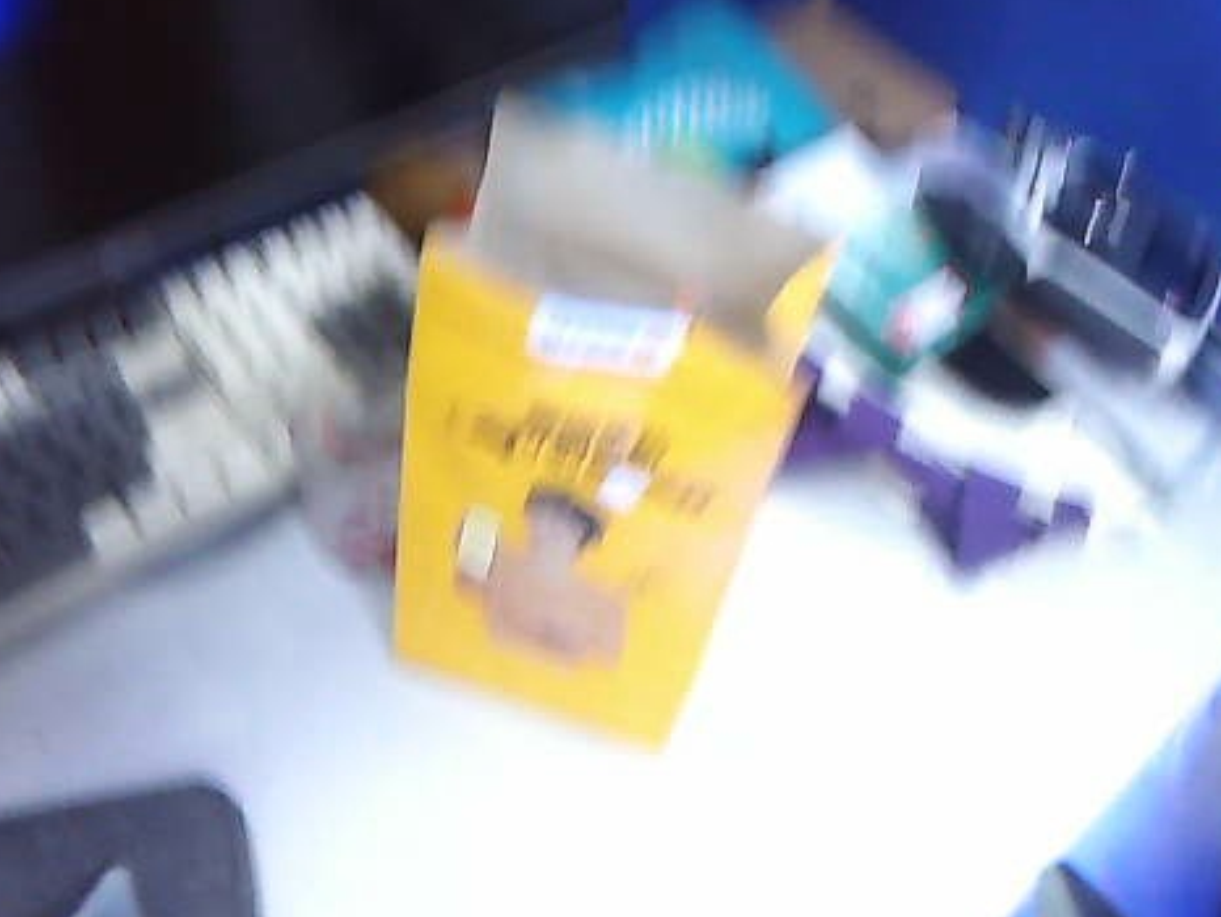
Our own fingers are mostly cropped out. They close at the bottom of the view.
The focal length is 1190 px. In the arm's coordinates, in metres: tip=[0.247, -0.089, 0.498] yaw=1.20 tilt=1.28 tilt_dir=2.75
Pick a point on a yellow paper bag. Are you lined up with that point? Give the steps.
Yellow paper bag: pixel (614, 318)
Going straight down, the gripper lands: below the picture
Gap right in the picture ≈ -0.007 m
Gap up in the picture ≈ 0.277 m
Picture right, in the arm's axes = (cos(yaw), sin(yaw)) = (cos(1.20), sin(1.20)) = (0.362, 0.932)
Picture up, in the arm's axes = (-sin(yaw), cos(yaw)) = (-0.932, 0.362)
Move = gap right × picture right + gap up × picture up = -0.007 × (0.362, 0.932) + 0.277 × (-0.932, 0.362) = (-0.261, 0.094) m
New position = tip + move = (0.247, -0.089) + (-0.261, 0.094) = (-0.014, 0.005) m
Length of the move = √((-0.261)² + 0.094²) = 0.277 m
Lined up (within 0.02 m)? 0.277 ≥ 0.02, so no
